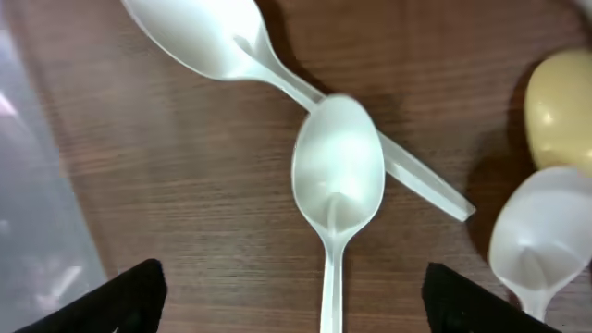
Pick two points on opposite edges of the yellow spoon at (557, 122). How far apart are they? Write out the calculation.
Actual size: about 4.0 cm
Endpoints: (557, 53), (557, 166)
Size in pixels = 166 - 53 = 113 px
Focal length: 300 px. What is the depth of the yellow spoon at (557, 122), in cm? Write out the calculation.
Depth = focal length * actual size / size in pixels = 300 * 4.0 / 113 = 10.6 cm
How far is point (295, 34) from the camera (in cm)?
11.8
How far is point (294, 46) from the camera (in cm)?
11.9
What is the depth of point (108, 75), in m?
0.136
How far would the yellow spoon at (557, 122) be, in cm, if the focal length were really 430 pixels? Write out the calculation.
Depth = focal length * actual size / size in pixels = 430 * 4.0 / 113 = 15.2 cm
